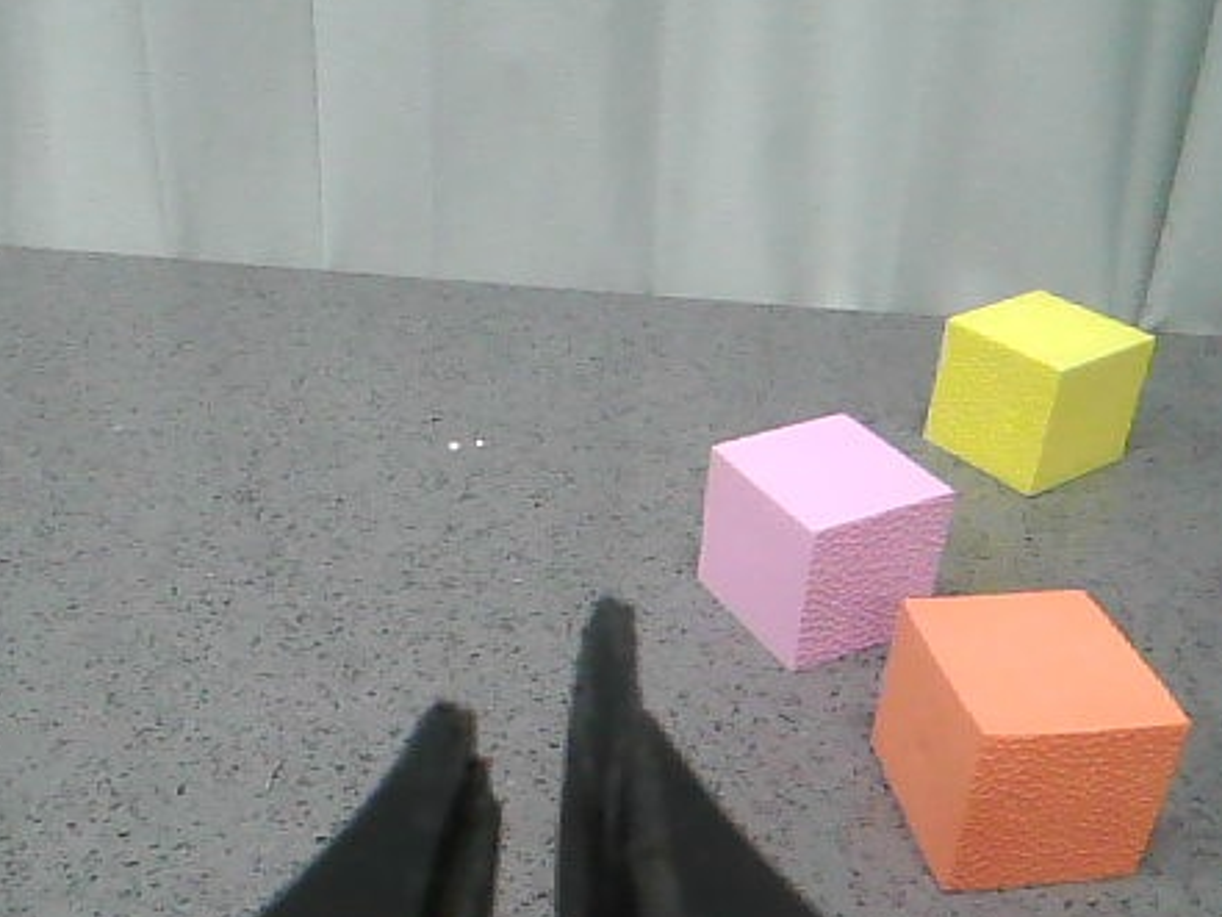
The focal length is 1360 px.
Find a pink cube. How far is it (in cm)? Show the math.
Position in the image: (821, 522)
Opposite edges: (738, 617), (888, 446)
Size in pixels = √((888 − 738)² + (617 − 446)²) = 227 px
Real size ≈ 8.1 cm
Distance = focal length × real size ÷ size in pixels = 1360 × 8.1 ÷ 227 = 48.5 cm
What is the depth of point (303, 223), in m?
0.753
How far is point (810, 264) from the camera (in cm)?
73.6
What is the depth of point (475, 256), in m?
0.750
